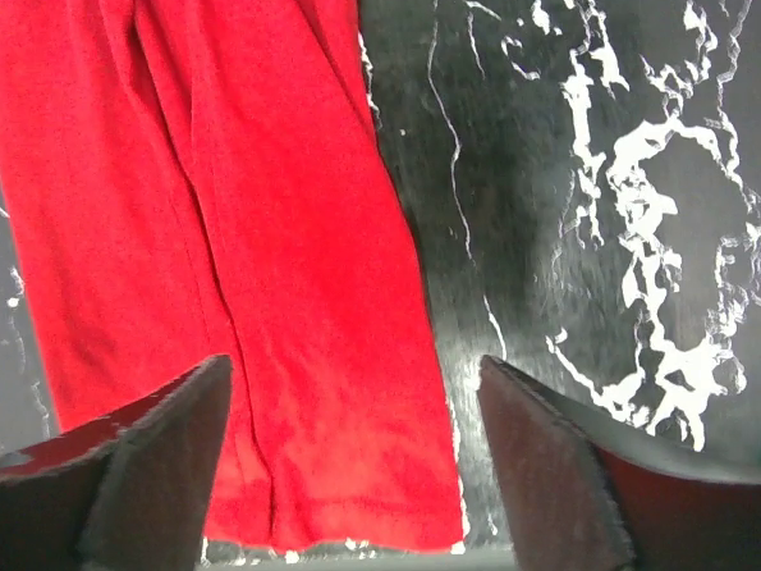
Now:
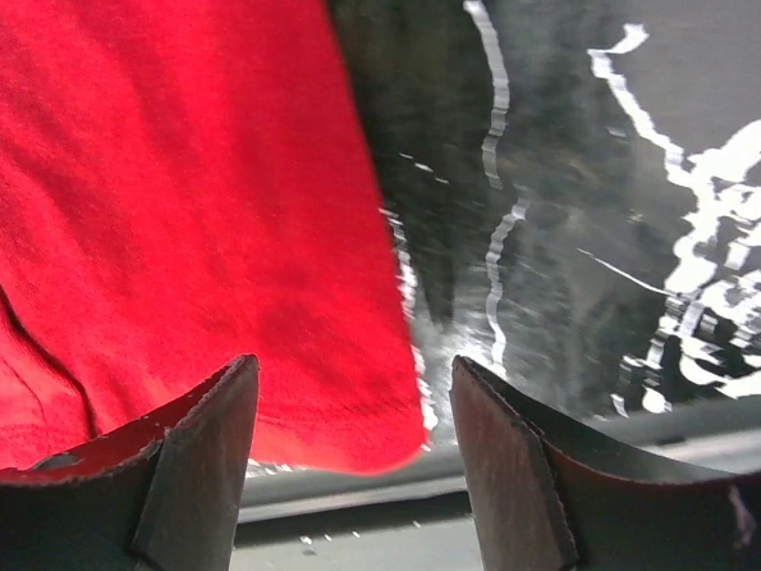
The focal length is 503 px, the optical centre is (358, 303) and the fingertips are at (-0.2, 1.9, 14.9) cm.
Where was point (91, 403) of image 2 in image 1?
[275, 487]
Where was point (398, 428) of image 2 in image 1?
[445, 527]
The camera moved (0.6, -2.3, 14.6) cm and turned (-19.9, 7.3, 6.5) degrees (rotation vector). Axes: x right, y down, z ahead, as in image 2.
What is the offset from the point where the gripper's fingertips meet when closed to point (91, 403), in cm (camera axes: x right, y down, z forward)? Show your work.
Same point in image 1: (275, 487)
Lens distortion: small
With the camera's turn undone = (275, 487) rotated by (19.9, -7.3, -6.5) degrees = (226, 318)
Parallax in x = 226 − 91 = 135 px
Pixels from centre = 226 − 358 = -132 px
Depth = (focal length × move right − pixels from centre × move ahead) ÷ parallax = (503 × 0.6 − (-132) × 14.6) ÷ 135 = (301.8 − (-1927.2)) ÷ 135 = 2229 ÷ 135 = 16.5 cm
Right of the camera = (x − centre x) × depth ÷ focal length = (91 − 358) × 16.5 ÷ 503 = -8.8 cm
Down from the camera = (y − centre y) × depth ÷ focal length = (403 − 303) × 16.5 ÷ 503 = 3.3 cm
Offset = (right, down, depth) − fingertips = (-8.8, 3.3, 16.5) − (-0.2, 1.9, 14.9) = (-8.6, 1.4, 1.6) cm
Is that point where the fingertips would close? no
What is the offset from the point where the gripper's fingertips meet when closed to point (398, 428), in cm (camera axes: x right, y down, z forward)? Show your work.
Same point in image 1: (445, 527)
Lens distortion: small
With the camera's turn undone = (445, 527) rotated by (19.9, -7.3, -6.5) degrees = (388, 331)
Parallax in y = 331 − 428 = -97 px
Pixels from centre = 331 − 303 = 28 px
Depth = (focal length × move down − pixels from centre × move ahead) ÷ parallax = (503 × (-2.3) − 28 × 14.6) ÷ (-97) = (-1156.9 − 408.8) ÷ (-97) = -1565.7 ÷ (-97) = 16.1 cm
Right of the camera = (x − centre x) × depth ÷ focal length = (398 − 358) × 16.1 ÷ 503 = 1.3 cm
Down from the camera = (y − centre y) × depth ÷ focal length = (428 − 303) × 16.1 ÷ 503 = 4.0 cm
Offset = (right, down, depth) − fingertips = (1.3, 4.0, 16.1) − (-0.2, 1.9, 14.9) = (1.5, 2.1, 1.2) cm
Is that point where the fingertips would close? no
